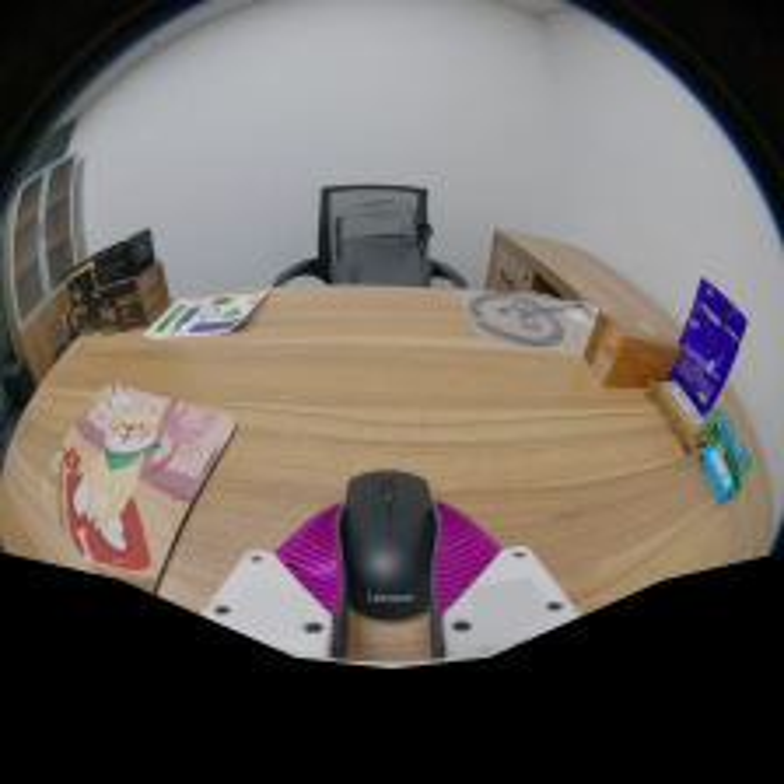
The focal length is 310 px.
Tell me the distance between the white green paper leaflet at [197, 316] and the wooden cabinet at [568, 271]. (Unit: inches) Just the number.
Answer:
36.2
